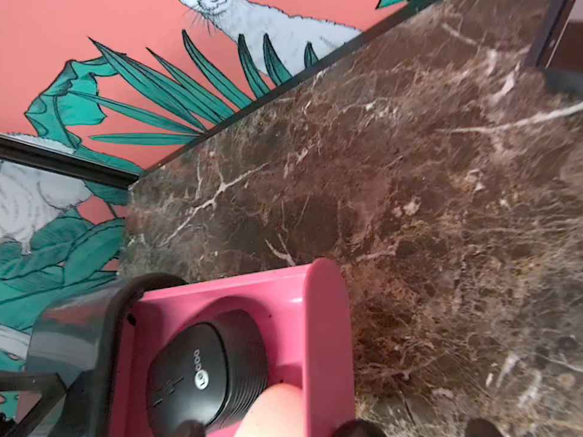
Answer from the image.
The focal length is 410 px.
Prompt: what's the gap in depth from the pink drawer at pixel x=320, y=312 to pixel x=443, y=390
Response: ~7.3 cm

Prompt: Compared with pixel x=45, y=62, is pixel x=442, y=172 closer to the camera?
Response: yes

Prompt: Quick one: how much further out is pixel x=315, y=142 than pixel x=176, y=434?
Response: ~33.8 cm

